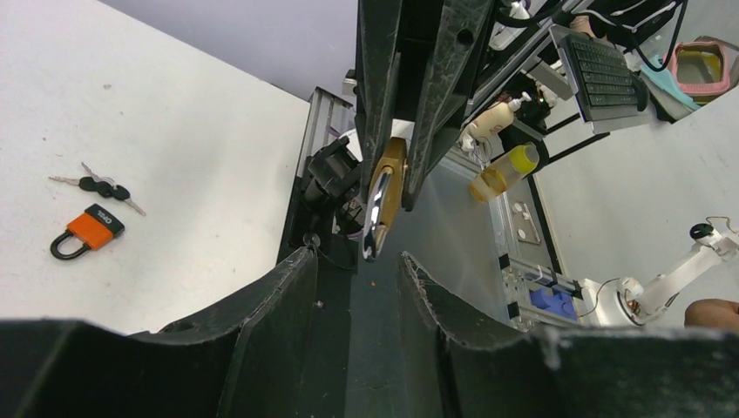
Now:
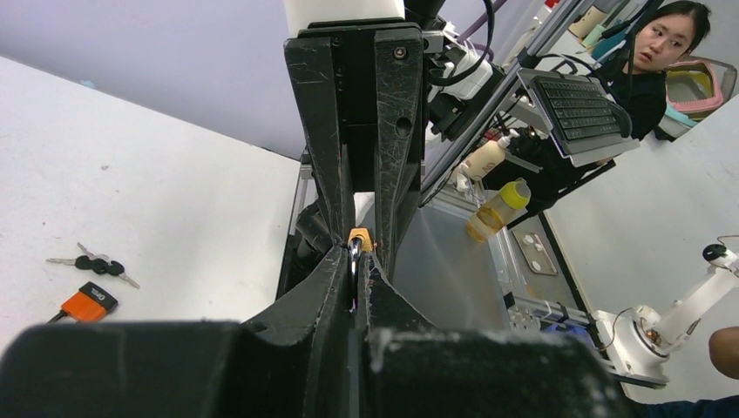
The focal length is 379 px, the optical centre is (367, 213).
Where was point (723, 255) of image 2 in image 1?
[710, 234]
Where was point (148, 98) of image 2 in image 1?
[152, 16]
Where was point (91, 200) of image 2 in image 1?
[93, 120]
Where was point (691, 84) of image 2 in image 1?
[701, 66]
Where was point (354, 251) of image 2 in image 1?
moved
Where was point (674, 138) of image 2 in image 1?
[674, 119]
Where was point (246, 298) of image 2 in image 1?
[252, 235]
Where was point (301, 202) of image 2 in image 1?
[310, 146]
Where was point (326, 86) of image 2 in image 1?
moved
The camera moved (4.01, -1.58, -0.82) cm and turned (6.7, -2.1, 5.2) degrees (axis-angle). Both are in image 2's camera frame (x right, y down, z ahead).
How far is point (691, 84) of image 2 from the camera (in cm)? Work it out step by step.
In image 1: (701, 66)
Lens distortion: small
With the camera's turn undone = (701, 66) rotated by (-6.7, 2.1, -5.2) degrees = (699, 82)
Parallax in x = 699 − 691 = 8 px, too small to triangulate
Estimated depth ≈ 222.8 cm
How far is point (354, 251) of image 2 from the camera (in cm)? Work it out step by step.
In image 1: it moved, so can't triangulate
Estimated depth ≈ 15.7 cm
